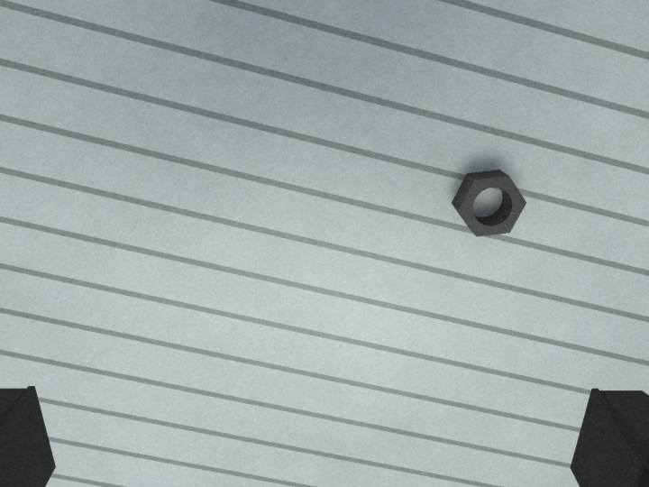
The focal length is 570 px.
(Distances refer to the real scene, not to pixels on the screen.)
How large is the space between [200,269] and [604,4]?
15.5cm

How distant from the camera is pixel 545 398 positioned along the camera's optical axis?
223 mm

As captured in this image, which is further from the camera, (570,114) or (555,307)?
(555,307)

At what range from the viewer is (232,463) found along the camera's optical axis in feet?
0.751

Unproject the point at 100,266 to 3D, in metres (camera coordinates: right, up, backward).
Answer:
(-0.078, -0.008, -0.200)

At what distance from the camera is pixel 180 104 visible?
0.183 metres

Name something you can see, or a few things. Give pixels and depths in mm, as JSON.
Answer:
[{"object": "nut", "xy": [504, 211], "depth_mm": 192}]

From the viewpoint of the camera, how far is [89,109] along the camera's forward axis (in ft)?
0.601

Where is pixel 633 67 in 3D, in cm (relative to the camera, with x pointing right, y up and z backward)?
(9.8, 5.6, -18.3)

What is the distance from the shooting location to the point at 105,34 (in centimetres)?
17.6

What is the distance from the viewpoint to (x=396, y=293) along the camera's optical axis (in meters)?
0.207

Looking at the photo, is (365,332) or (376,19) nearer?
(376,19)

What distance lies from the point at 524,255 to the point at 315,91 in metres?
0.093

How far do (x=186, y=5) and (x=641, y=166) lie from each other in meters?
0.157

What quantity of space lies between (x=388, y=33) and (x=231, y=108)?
55 millimetres

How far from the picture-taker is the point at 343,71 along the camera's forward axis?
0.181 m

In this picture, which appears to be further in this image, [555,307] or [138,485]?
[138,485]

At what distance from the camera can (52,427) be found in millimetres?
221
